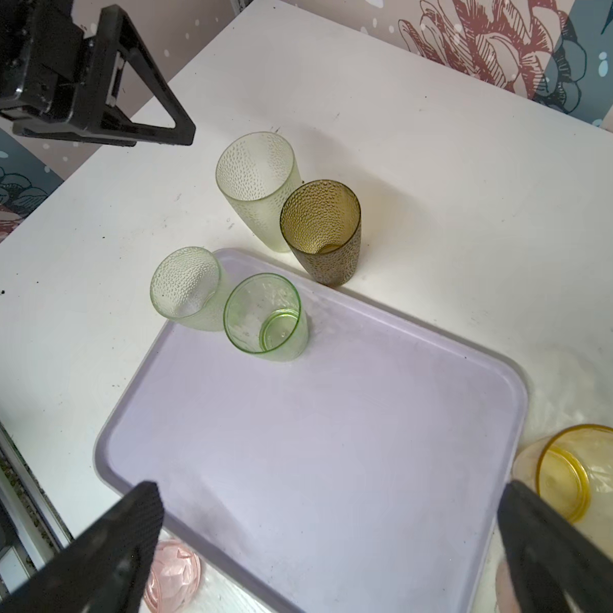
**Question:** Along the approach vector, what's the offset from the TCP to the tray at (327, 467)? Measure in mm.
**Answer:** approx. 168 mm

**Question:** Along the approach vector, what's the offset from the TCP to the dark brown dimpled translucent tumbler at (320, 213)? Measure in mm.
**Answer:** approx. 307 mm

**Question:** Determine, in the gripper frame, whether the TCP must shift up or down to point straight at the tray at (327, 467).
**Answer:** down

